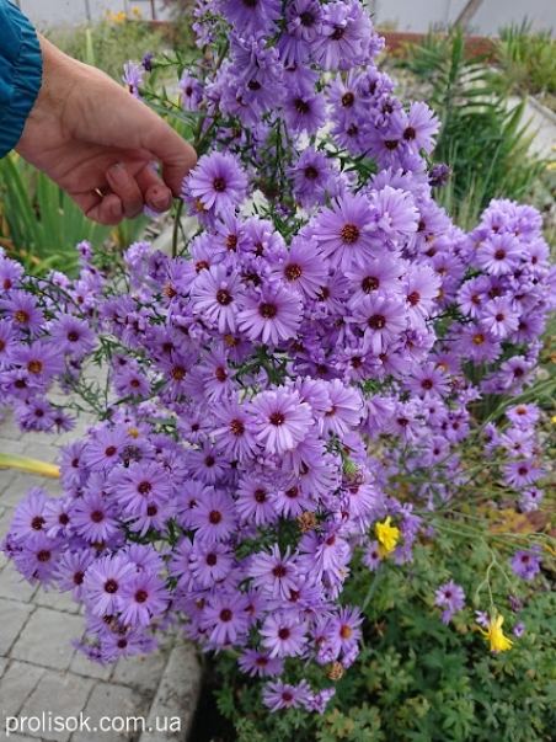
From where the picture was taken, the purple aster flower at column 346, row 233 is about 53cm away.
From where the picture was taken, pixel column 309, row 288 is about 53cm away.
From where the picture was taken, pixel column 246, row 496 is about 62cm away.
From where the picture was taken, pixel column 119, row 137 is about 65cm away.
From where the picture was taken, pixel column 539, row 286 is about 71cm away.
